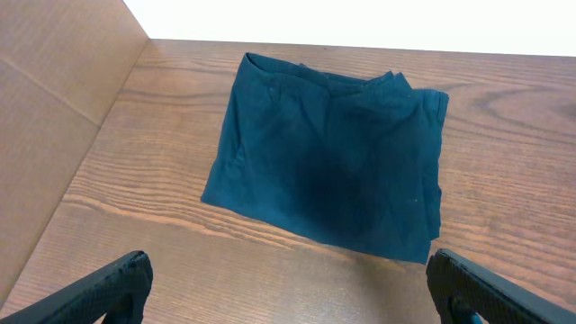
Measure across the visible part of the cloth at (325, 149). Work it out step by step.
Real size ≈ 28.1 cm
Edges: (223, 125), (438, 176)
Apparent size = √((438 − 223)² + (176 − 125)²) = 221 px
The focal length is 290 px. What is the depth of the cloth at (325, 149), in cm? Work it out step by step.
Distance = focal length × real size / apparent size = 290 × 28.1 / 221 = 36.9 cm
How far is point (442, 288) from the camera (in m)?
0.086
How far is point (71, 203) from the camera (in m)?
0.452
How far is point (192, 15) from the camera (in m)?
0.524
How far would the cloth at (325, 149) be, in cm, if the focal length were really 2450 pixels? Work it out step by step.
Distance = focal length × real size / apparent size = 2450 × 28.1 / 221 = 311.5 cm
